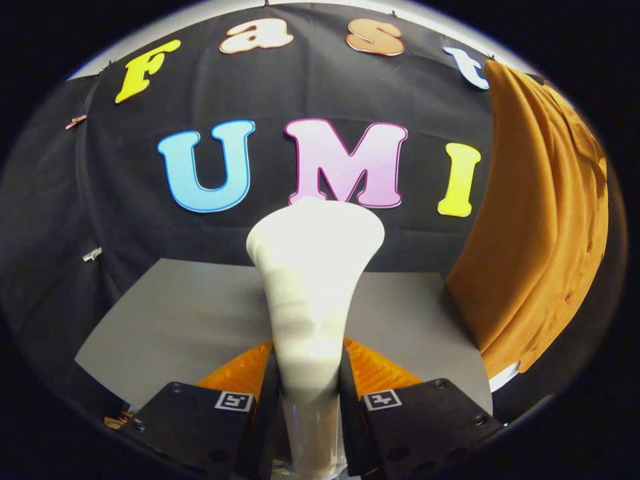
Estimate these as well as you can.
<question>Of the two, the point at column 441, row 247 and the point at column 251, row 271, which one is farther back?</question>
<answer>point at column 441, row 247</answer>
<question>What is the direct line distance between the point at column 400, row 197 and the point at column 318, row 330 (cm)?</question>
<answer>64.9</answer>
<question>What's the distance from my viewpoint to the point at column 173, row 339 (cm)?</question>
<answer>20.6</answer>
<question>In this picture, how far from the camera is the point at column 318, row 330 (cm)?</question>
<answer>10.9</answer>
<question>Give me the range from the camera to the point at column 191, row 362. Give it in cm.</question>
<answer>18.2</answer>
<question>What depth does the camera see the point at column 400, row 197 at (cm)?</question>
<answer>66.2</answer>
